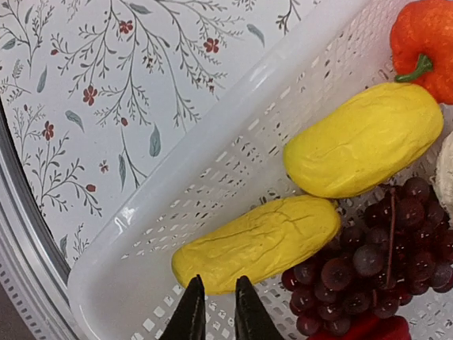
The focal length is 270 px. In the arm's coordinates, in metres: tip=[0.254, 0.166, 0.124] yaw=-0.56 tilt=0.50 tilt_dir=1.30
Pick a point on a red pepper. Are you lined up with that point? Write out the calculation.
Red pepper: pixel (368, 327)
Going straight down, the gripper lands at: (235, 236)
Error right in the picture ~ 0.099 m
Error up in the picture ~ -0.081 m
Picture right, in the arm's axes = (cos(yaw), sin(yaw)) = (cos(-0.56), sin(-0.56)) = (0.847, -0.531)
Picture up, in the arm's axes = (-sin(yaw), cos(yaw)) = (0.531, 0.847)
Move = error right * picture right + error up * picture up = 0.099 * (0.847, -0.531) + (-0.081) * (0.531, 0.847) = (0.041, -0.121) m
Goal = tip + move = (0.254, 0.166) + (0.041, -0.121) = (0.295, 0.045) m
Distance to move = sqrt(0.041**2 + (-0.121)**2) = 0.128 m
Lined up (within 0.02 m)? 0.128 >= 0.02, so no
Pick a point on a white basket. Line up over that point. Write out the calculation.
White basket: pixel (109, 284)
Going straight down, the gripper lands at: (235, 236)
Error right in the picture ~ -0.065 m
Error up in the picture ~ -0.019 m
Picture right, in the arm's axes = (cos(yaw), sin(yaw)) = (cos(-0.56), sin(-0.56)) = (0.847, -0.531)
Picture up, in the arm's axes = (-sin(yaw), cos(yaw)) = (0.531, 0.847)
Move = error right * picture right + error up * picture up = -0.065 * (0.847, -0.531) + (-0.019) * (0.531, 0.847) = (-0.065, 0.018) m
Goal = tip + move = (0.254, 0.166) + (-0.065, 0.018) = (0.189, 0.184) m
Distance to move = sqrt((-0.065)**2 + 0.018**2) = 0.067 m
Lined up already (within 0.02 m)? 0.067 >= 0.02, so no
